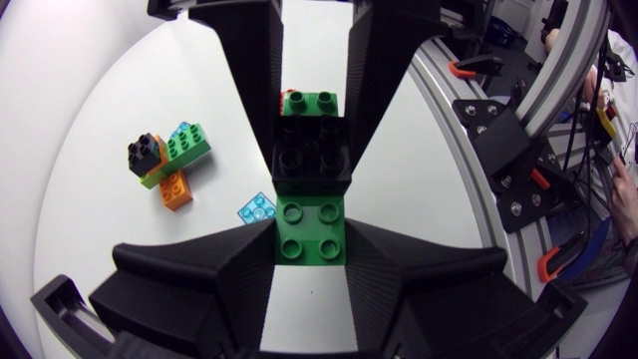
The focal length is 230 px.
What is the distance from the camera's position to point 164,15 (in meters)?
0.064

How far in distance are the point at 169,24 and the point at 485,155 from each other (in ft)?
3.084

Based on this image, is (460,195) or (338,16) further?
(338,16)

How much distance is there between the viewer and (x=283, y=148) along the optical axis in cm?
10.1

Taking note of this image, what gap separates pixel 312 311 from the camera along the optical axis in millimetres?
163

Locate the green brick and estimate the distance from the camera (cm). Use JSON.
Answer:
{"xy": [310, 252], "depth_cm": 9.8}

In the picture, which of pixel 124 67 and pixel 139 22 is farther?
pixel 139 22

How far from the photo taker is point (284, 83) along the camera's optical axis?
1.029ft

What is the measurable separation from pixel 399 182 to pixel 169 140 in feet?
0.839

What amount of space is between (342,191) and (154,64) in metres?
0.578

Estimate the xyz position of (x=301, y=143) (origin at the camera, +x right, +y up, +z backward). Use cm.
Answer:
(-0.3, 0.9, -10.2)

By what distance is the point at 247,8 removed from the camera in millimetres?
61

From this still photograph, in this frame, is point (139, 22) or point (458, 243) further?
point (139, 22)

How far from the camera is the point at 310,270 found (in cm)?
18.2

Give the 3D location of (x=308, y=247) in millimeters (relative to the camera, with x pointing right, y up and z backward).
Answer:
(0, -39, -99)

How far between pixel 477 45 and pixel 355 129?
194.9 centimetres

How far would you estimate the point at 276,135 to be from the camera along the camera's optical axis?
0.103m

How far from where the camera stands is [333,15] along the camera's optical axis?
17.22 inches
